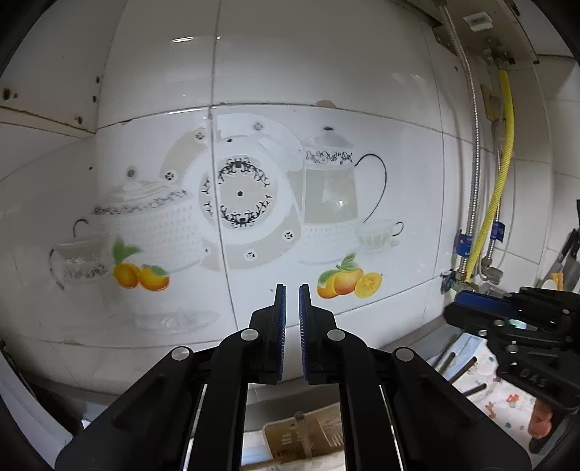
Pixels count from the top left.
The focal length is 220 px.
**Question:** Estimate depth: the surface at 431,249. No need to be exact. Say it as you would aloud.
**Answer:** Thirty-two centimetres

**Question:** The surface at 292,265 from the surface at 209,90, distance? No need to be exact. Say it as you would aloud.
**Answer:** Twenty centimetres

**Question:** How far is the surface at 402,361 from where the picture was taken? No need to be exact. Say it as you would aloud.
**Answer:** Six centimetres

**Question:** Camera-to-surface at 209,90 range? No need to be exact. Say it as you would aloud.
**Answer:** Seventeen centimetres

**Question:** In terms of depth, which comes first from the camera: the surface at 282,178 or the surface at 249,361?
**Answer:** The surface at 249,361

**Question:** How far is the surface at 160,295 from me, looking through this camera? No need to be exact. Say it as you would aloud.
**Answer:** Twenty centimetres

